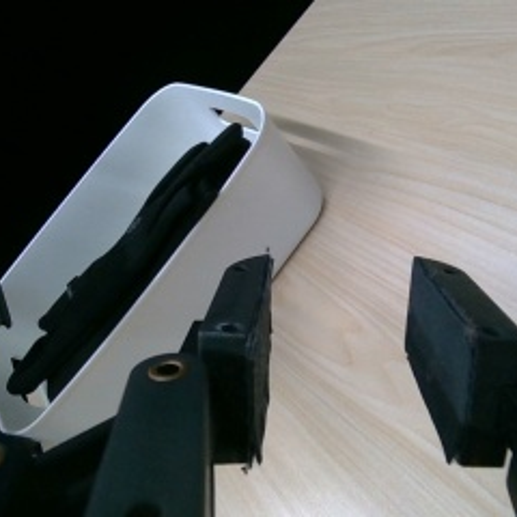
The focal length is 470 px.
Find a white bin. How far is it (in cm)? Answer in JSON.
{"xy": [281, 188], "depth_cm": 32.6}
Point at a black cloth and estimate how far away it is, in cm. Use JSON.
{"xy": [151, 235], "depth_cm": 28.6}
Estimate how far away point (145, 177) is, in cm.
45.8
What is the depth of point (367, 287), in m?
0.315
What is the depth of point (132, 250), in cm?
29.2
